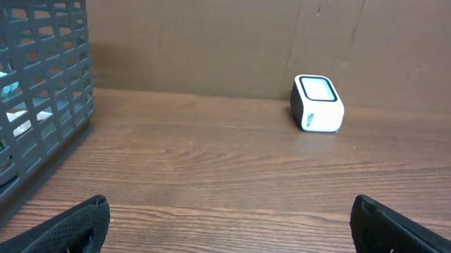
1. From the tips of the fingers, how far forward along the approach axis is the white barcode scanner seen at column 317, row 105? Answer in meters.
0.368
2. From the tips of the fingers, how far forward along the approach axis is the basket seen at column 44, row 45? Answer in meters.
0.205
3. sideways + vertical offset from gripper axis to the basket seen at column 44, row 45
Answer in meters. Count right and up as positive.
-0.209, +0.042
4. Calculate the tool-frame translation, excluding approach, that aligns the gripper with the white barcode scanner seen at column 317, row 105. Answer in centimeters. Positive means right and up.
+18.6, -9.3
